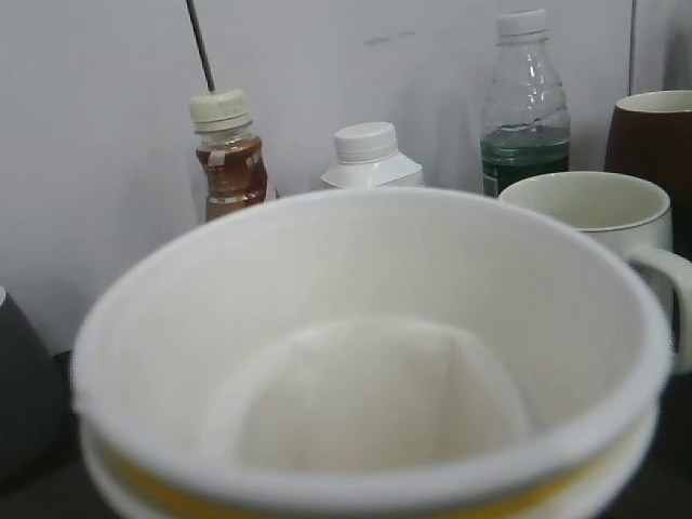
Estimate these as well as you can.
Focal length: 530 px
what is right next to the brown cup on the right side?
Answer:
a white mug with a handle is next to the brown cup.
Next: the wall at 97,161 or pixel 460,103, which is closer to the camera?
Answer:
The wall at 97,161
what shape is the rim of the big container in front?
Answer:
round, like a circle
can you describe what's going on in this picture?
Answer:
a big white container with an open top fills the front of the view, out of focus and with some yellow on its outside. behind it are a few capped bottles, a white mug and a brown cup, all in front of a pale wall. part of a dark grey object shows at the left edge.
